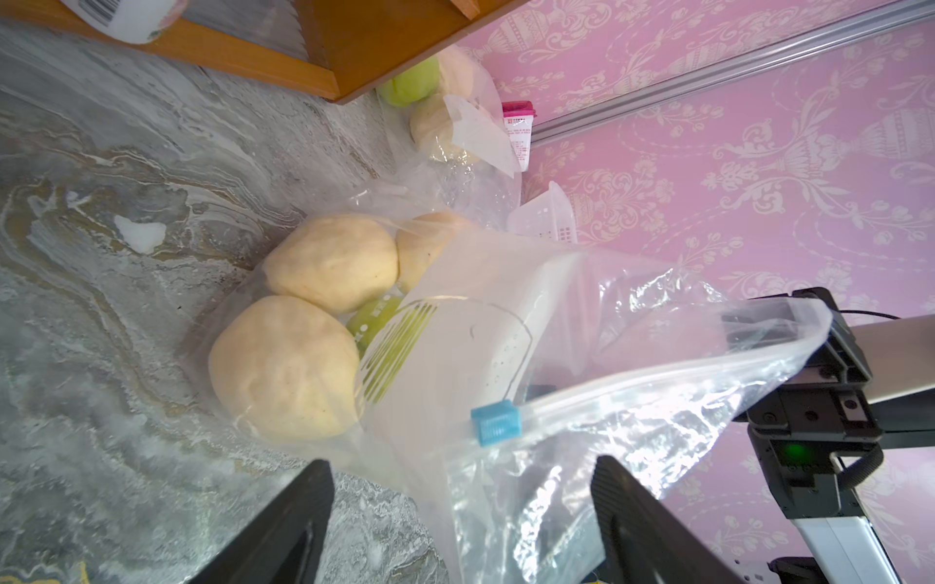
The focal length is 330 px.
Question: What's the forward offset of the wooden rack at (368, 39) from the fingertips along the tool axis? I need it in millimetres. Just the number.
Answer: 252

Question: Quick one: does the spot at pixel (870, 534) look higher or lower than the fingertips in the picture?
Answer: lower

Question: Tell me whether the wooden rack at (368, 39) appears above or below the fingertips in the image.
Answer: above

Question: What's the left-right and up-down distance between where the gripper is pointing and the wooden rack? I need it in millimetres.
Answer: left 76 / up 134

